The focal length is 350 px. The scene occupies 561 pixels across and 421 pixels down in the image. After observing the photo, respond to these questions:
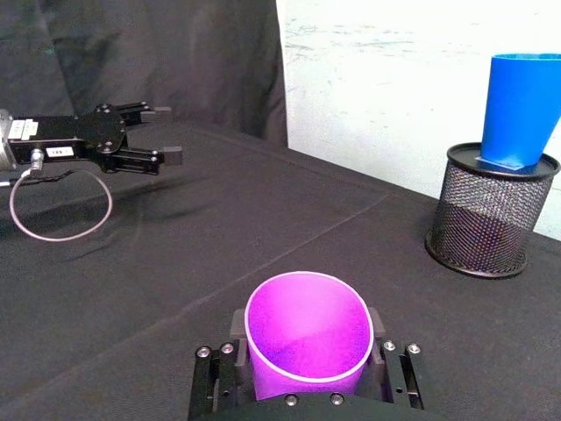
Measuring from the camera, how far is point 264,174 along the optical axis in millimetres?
531

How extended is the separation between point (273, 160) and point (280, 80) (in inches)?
19.00

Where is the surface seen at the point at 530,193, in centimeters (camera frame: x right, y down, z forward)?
(19.3, -1.4, 26.4)

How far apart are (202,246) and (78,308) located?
124 mm

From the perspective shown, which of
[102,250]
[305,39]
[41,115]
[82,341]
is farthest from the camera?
[305,39]

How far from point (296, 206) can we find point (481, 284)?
0.22m

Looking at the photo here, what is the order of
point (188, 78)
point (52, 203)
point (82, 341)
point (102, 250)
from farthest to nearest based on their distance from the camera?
point (188, 78)
point (52, 203)
point (102, 250)
point (82, 341)

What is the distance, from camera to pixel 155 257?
0.34 metres

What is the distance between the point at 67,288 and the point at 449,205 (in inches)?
13.74

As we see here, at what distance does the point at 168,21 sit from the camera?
740 millimetres

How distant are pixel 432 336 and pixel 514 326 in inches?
2.52

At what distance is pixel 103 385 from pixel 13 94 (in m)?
0.64

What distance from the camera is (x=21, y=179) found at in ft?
1.00

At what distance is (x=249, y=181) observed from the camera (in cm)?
50.5

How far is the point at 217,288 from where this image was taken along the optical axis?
0.30 metres

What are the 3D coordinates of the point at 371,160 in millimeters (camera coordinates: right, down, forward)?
(222, -124, 839)

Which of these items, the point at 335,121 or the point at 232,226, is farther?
the point at 335,121

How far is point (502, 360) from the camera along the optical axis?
0.23 metres

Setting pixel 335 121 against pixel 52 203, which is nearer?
pixel 52 203

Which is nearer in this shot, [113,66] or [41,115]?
[41,115]

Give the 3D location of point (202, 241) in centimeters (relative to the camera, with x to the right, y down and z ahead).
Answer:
(-8.2, 3.3, 36.9)

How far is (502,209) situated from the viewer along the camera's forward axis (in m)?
0.27

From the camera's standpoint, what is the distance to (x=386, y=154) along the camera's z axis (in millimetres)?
799
